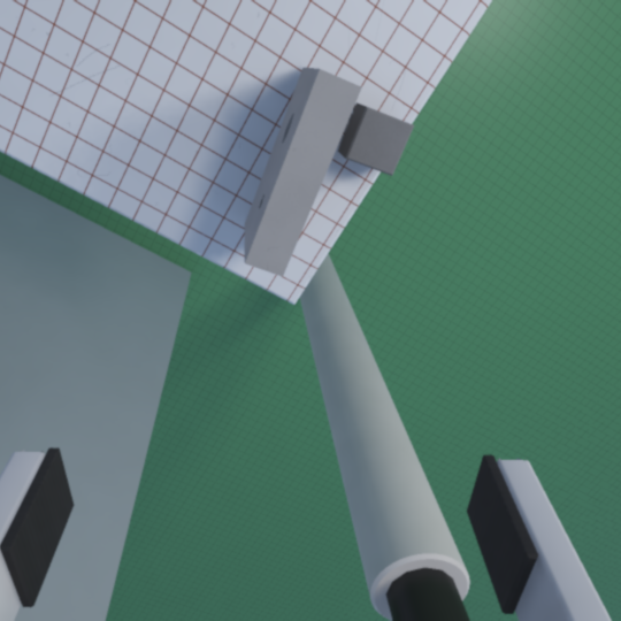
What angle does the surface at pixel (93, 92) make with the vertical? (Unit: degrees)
90
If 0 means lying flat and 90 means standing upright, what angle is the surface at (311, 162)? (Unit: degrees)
0
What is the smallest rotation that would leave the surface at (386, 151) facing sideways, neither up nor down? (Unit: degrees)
90
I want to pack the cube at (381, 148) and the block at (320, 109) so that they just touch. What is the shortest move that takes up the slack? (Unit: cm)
1.5
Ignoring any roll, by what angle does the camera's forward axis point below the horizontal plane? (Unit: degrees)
64
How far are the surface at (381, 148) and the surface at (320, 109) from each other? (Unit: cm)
6.5
